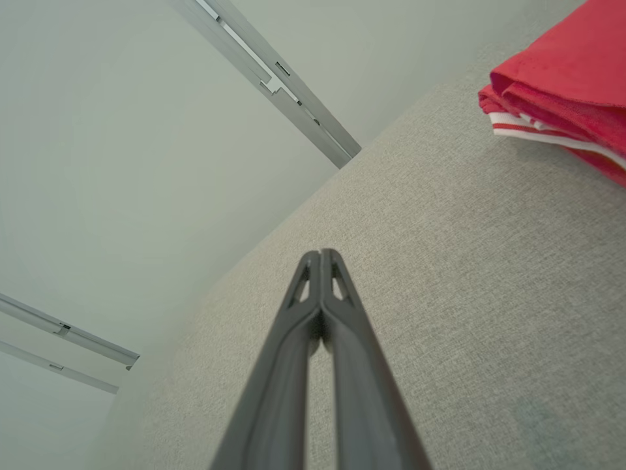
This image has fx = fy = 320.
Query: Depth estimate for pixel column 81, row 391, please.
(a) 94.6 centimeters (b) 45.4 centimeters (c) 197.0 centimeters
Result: a
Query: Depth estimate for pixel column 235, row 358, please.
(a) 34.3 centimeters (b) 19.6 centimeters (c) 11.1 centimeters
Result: a
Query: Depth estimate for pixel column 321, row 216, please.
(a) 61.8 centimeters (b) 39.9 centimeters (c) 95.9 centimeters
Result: b
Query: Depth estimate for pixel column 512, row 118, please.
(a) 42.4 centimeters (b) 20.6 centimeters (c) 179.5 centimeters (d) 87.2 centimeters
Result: b
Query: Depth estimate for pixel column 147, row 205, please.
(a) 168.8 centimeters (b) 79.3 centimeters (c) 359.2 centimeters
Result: b
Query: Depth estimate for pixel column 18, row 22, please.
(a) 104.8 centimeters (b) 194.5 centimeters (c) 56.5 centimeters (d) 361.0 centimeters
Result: c
